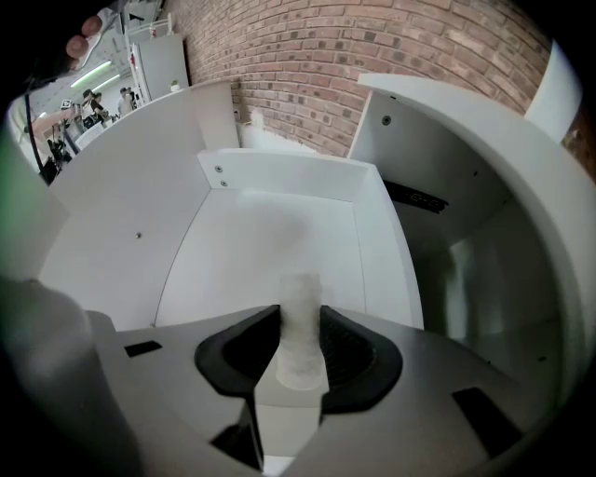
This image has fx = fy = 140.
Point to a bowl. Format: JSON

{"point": null}

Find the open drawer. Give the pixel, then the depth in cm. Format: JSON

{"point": [278, 176], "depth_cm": 23}

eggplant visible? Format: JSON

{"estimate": false}

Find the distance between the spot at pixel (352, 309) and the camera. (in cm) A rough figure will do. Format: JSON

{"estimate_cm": 16}

